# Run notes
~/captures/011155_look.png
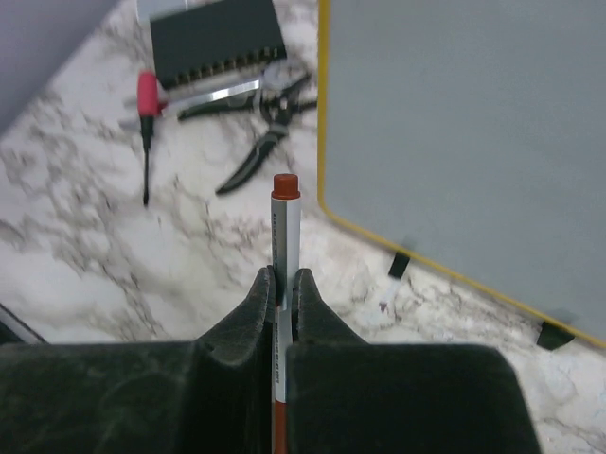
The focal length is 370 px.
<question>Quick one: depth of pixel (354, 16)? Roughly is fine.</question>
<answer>About 18 cm.</answer>
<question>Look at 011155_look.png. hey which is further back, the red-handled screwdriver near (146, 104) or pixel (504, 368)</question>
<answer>The red-handled screwdriver near (146, 104).</answer>
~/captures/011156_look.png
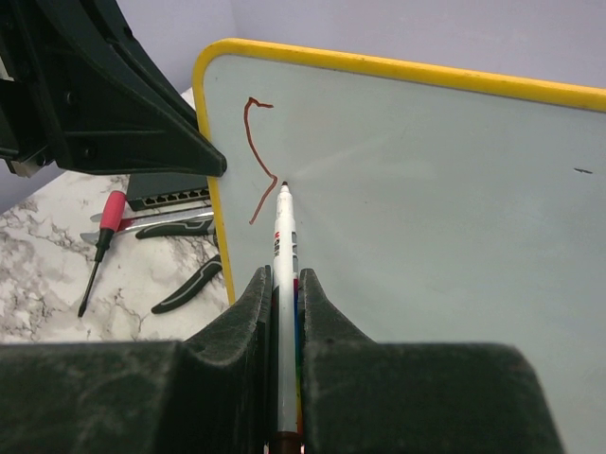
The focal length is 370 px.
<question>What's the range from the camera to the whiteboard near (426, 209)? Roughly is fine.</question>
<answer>About 18 cm.</answer>
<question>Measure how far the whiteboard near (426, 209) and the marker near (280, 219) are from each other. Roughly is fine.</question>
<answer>About 7 cm.</answer>
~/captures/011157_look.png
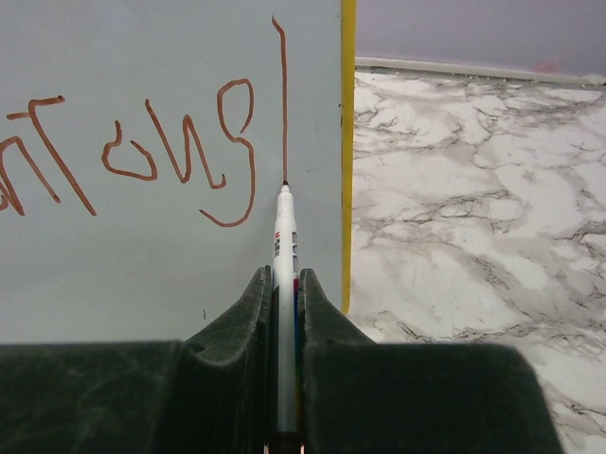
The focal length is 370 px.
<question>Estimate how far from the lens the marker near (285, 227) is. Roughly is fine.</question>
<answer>About 16 cm.</answer>
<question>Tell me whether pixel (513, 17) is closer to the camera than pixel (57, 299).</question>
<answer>Nope.</answer>
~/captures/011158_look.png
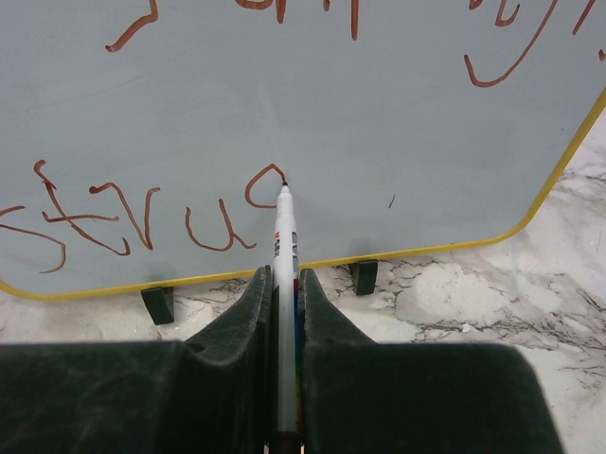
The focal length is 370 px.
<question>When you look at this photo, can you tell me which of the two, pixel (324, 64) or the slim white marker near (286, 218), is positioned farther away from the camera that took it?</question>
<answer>The slim white marker near (286, 218).</answer>
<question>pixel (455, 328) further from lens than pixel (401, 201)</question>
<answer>Yep.</answer>
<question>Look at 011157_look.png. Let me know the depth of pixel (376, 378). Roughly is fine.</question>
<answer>About 3 cm.</answer>
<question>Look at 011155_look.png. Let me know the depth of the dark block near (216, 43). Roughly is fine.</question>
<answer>About 44 cm.</answer>
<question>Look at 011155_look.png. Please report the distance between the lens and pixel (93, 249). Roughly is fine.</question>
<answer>About 41 cm.</answer>
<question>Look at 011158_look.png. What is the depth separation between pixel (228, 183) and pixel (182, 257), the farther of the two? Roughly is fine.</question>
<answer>About 4 cm.</answer>
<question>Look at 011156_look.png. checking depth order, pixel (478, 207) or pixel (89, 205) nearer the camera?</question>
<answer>Pixel (478, 207).</answer>
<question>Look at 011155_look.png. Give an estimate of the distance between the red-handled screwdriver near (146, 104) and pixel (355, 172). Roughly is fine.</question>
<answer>About 28 cm.</answer>
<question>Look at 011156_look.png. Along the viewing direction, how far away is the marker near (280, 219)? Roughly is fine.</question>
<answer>About 17 cm.</answer>
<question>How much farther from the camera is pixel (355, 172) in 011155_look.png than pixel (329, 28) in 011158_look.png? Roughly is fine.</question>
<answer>15 cm.</answer>
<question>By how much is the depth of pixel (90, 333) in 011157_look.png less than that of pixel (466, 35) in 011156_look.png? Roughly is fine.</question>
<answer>28 cm.</answer>
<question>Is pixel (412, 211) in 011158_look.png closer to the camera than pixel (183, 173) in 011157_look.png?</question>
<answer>Nope.</answer>
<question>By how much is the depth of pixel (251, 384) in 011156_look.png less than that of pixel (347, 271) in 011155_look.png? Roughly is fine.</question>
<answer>29 cm.</answer>
